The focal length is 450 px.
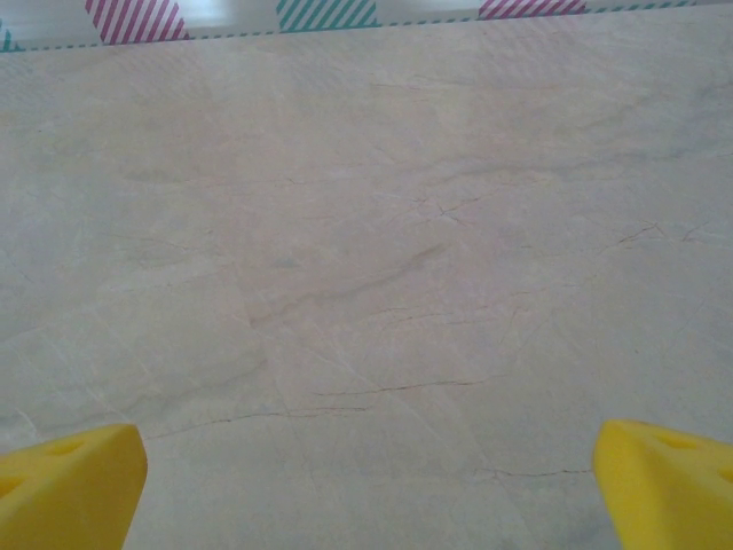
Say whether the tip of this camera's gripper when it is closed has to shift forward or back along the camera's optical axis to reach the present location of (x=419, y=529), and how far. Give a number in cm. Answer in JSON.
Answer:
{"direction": "forward", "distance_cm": 4.9}

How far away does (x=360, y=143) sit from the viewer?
27.1cm

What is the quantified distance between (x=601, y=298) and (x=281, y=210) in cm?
15.9

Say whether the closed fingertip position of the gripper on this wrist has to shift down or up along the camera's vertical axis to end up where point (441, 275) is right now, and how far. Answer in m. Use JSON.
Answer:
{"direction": "up", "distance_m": 0.036}

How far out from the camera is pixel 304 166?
262 mm

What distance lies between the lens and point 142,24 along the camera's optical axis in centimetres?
39.1

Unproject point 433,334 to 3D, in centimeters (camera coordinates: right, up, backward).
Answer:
(3.0, -2.4, -18.5)

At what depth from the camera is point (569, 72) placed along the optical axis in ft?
0.983

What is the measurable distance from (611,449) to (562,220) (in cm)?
15.2

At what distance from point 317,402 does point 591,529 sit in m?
0.098

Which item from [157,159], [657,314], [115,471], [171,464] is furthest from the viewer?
[157,159]

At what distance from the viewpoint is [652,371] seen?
0.167 meters

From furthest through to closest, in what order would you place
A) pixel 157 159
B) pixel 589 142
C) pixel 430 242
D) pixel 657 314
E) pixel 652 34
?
pixel 652 34, pixel 157 159, pixel 589 142, pixel 430 242, pixel 657 314

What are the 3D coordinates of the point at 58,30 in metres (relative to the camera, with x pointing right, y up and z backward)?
(-0.271, 0.221, -0.400)

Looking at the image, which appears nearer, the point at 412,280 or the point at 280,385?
the point at 280,385

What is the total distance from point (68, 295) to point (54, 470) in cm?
17.5

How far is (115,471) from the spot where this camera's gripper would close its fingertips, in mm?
49

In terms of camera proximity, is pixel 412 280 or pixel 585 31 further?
pixel 585 31

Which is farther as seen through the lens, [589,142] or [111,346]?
[589,142]

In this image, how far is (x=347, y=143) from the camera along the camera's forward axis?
0.272m

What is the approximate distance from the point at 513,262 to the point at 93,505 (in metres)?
0.178

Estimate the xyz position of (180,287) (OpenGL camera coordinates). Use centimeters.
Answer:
(-8.6, -0.5, -21.3)

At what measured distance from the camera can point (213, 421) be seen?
0.558ft

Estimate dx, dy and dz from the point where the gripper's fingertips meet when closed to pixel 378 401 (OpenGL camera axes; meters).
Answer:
(0.005, -0.012, -0.076)

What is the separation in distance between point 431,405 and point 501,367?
3.2 cm

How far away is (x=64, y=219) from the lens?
25.3 cm

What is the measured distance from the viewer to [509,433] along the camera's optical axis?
0.158 metres
